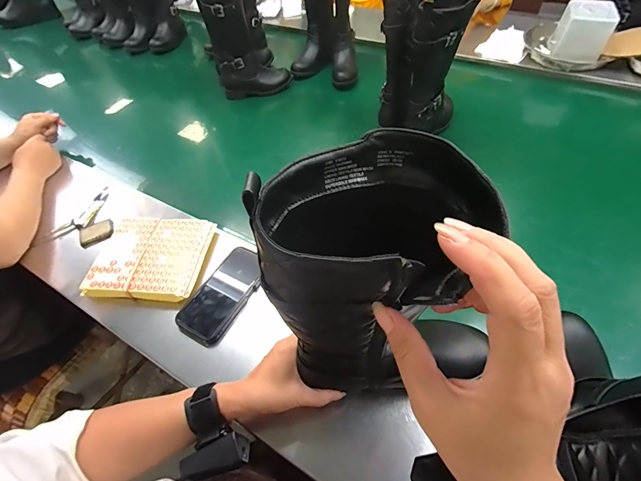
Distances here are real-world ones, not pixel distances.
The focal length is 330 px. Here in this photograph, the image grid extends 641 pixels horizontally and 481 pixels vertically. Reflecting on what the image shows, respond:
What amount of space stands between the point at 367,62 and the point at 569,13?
0.54 m

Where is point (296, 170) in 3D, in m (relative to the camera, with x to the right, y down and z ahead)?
(-0.015, -0.045, 0.213)

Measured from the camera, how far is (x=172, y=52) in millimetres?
1236

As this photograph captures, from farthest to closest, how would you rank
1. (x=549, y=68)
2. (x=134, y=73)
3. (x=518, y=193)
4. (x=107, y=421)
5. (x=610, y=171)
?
(x=134, y=73)
(x=549, y=68)
(x=610, y=171)
(x=518, y=193)
(x=107, y=421)

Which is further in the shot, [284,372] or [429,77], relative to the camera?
[429,77]

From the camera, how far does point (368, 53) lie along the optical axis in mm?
1069

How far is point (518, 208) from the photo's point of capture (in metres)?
0.62

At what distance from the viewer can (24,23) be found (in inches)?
57.98

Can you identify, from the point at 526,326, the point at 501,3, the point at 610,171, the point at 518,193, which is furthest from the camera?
the point at 501,3

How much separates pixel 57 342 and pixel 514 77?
4.366 ft

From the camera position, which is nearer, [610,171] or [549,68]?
[610,171]

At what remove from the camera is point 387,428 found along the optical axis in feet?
1.35

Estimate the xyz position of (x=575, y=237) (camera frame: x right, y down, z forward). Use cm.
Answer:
(43.8, -0.5, 56.8)

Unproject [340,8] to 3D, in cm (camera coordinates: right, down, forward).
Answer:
(5.5, -63.1, 90.2)

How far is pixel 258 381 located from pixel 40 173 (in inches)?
27.94

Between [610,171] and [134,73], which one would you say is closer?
[610,171]

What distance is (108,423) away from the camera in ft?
1.18

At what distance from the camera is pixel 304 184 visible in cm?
22.3

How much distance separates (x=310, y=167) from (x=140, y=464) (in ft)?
1.20

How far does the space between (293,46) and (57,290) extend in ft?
4.74

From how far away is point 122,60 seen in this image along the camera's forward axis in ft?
4.21

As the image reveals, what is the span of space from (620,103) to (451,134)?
0.47 metres

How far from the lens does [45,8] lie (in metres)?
1.42
